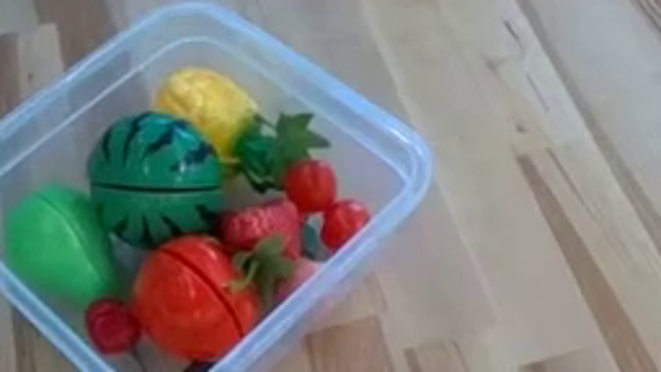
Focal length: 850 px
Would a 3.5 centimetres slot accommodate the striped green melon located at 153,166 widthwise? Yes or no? No
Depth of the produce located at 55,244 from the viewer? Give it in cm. 37 centimetres
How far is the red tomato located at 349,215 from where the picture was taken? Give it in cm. 39 centimetres
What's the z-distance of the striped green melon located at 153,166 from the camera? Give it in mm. 365 millimetres
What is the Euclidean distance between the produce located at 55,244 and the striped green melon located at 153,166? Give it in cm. 6 centimetres
